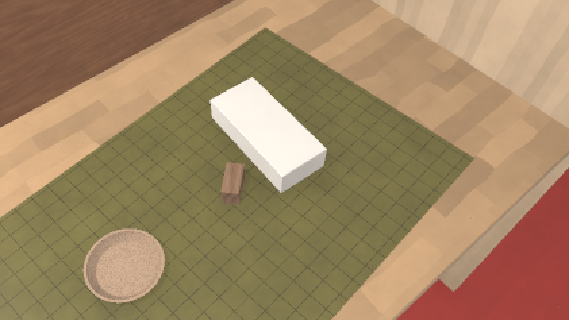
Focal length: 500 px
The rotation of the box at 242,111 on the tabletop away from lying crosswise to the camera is 51 degrees.
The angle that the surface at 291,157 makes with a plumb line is 90 degrees.
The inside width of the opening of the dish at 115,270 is 0.09 m.
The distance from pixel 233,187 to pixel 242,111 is 0.12 m.
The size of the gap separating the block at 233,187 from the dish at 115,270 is 0.10 m.
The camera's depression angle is 54 degrees.
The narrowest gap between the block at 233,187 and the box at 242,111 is 0.02 m.
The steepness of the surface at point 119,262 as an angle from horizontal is 0 degrees.
